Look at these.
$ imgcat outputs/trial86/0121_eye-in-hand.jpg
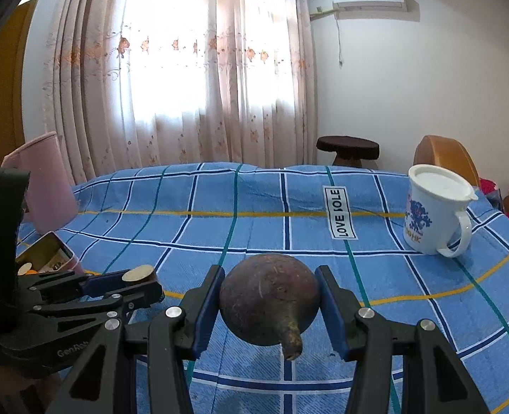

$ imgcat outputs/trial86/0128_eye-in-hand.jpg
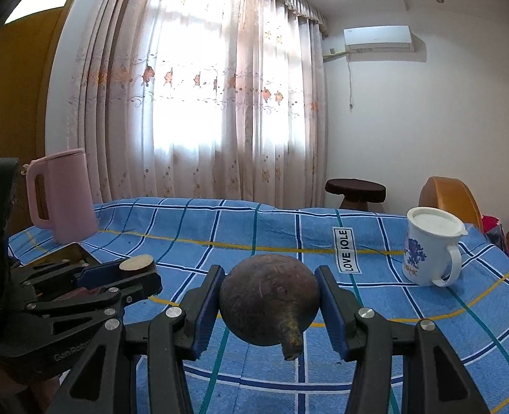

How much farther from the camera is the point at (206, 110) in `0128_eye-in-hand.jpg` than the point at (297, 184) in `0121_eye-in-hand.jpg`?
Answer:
97.8 cm
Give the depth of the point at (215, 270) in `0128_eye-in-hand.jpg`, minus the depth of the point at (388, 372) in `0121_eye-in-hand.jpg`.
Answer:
7.0 cm
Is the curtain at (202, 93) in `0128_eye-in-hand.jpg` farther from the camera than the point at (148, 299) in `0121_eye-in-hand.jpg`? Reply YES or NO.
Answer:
YES
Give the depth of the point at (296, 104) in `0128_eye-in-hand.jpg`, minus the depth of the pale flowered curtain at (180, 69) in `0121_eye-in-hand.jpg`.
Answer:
86.2 cm
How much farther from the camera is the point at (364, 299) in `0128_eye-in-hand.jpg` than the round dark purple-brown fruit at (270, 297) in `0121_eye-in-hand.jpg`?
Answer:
14.7 cm
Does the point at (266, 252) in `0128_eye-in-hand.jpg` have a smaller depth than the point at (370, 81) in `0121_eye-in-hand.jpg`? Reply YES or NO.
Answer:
YES
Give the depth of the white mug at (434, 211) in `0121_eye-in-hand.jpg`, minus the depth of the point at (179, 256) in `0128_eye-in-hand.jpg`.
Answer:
-16.3 cm
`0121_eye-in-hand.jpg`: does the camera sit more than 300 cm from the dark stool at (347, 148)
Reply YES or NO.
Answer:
NO
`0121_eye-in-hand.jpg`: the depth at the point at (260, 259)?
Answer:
10.1 cm
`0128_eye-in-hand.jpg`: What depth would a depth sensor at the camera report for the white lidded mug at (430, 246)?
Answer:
21.5 cm
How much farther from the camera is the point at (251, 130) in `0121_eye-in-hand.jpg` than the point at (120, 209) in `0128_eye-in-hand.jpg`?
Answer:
115.0 cm
